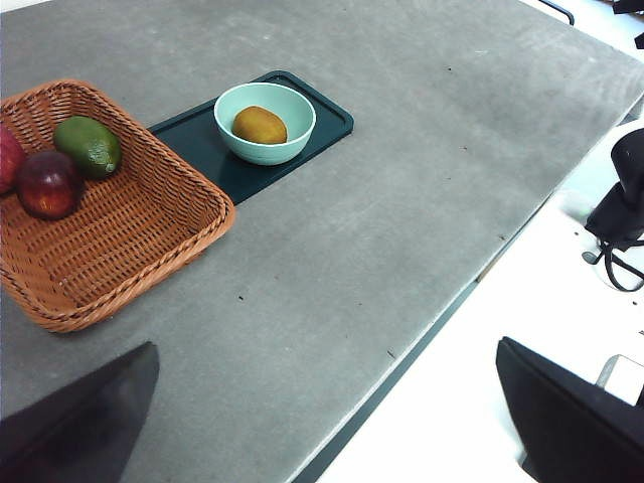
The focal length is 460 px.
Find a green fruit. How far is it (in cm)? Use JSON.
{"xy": [90, 146], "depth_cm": 47.3}
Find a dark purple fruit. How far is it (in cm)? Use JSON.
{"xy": [47, 184], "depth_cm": 43.4}
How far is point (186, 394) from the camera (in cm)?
39.3
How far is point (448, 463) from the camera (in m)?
0.393
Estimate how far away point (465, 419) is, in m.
0.418
